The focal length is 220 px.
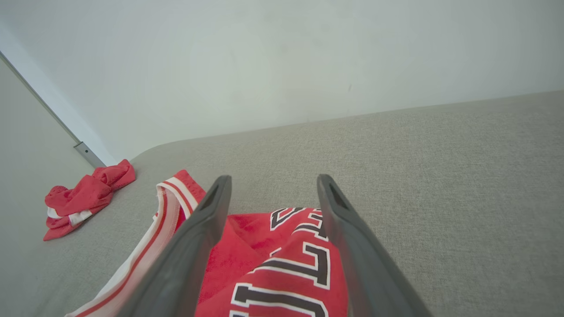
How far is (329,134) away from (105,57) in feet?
2.501

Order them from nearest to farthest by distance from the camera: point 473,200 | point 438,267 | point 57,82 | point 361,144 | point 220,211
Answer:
1. point 220,211
2. point 438,267
3. point 473,200
4. point 361,144
5. point 57,82

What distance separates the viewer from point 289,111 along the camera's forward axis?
0.556m

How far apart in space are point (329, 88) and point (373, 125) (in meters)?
0.212

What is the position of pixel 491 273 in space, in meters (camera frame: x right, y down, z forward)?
(0.130, 0.074, 0.128)

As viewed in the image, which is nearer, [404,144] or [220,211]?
[220,211]

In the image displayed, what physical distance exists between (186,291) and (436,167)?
0.230 m

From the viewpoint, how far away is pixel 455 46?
0.369 meters

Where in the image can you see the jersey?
(282,268)

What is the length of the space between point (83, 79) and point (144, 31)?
0.410 meters

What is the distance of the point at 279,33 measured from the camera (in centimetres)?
45.3

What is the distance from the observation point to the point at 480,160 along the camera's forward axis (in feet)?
0.648

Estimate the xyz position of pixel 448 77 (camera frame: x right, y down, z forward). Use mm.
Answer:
(313, -148, 400)

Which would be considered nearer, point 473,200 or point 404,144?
point 473,200

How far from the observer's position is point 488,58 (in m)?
0.361

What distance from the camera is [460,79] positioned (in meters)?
0.395

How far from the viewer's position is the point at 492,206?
16.0cm

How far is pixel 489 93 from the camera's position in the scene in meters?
0.391
